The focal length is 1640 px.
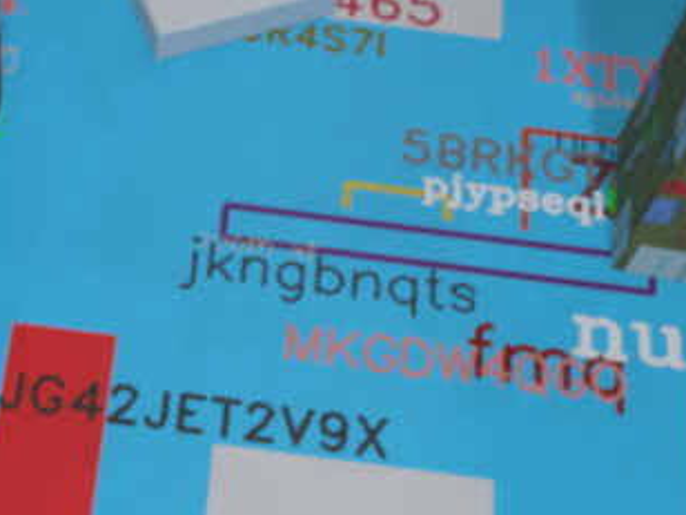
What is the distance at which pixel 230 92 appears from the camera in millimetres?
555

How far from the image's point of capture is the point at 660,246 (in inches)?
20.77

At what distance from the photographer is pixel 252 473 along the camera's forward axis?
488 millimetres

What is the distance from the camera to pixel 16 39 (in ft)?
1.814
